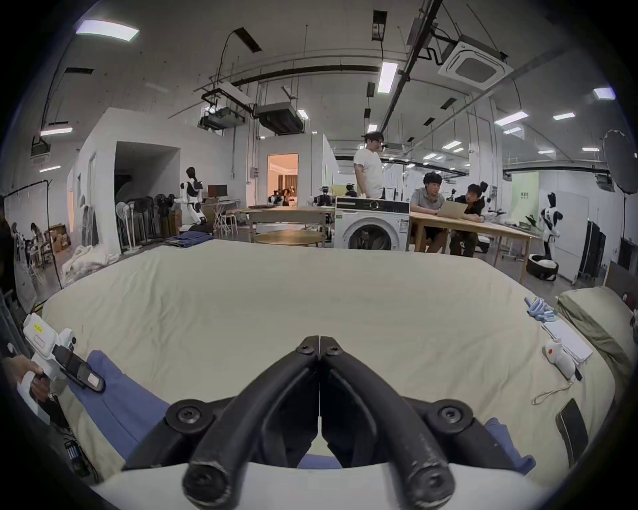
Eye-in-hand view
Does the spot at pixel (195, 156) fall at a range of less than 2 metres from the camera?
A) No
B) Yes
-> A
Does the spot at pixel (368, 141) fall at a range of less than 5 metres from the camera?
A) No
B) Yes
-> B
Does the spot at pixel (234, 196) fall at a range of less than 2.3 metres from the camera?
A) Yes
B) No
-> B
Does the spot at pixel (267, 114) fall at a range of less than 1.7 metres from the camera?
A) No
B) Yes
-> A
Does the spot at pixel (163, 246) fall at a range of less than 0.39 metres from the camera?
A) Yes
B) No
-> B
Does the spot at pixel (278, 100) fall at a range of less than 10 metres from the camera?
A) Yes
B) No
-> A
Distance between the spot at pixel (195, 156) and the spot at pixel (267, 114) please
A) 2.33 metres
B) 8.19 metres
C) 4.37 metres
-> A
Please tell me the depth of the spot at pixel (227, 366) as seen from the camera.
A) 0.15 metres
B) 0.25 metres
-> B
